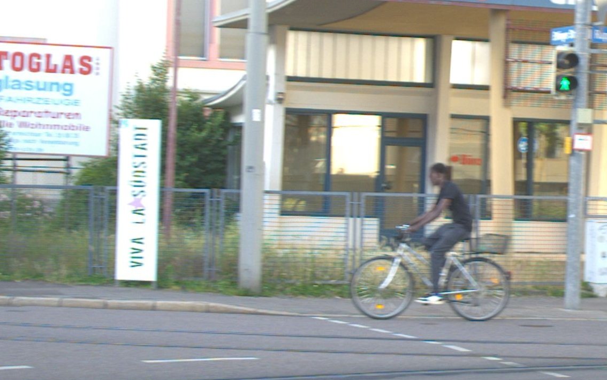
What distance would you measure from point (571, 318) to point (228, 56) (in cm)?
2233

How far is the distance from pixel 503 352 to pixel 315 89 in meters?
19.5

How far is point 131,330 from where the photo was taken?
17.1 m

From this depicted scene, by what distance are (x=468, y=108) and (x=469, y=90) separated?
0.40m

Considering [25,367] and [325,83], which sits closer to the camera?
[25,367]

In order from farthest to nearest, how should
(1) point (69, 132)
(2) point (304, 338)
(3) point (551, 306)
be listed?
(1) point (69, 132) > (3) point (551, 306) > (2) point (304, 338)

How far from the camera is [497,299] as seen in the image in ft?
66.5

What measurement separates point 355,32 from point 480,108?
307cm

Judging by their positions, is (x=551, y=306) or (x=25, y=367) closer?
(x=25, y=367)

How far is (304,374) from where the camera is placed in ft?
45.6

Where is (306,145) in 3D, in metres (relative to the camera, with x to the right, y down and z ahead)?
(0.07, -0.91, 38.04)

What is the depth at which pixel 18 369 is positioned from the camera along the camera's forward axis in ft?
44.6

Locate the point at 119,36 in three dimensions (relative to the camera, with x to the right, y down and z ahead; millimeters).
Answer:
(-4202, -3477, 42090)

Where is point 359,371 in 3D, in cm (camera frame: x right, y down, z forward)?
(44, 140, 1430)

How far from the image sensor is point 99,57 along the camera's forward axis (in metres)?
34.4

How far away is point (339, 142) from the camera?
35.4 m

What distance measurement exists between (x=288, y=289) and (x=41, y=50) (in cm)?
1261

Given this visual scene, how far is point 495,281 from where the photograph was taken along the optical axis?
20011mm

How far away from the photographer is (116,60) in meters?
34.4

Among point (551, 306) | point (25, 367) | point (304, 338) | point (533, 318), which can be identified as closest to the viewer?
point (25, 367)

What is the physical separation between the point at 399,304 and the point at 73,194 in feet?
73.6

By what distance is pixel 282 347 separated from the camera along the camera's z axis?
16080 mm

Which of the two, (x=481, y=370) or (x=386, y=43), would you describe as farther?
(x=386, y=43)
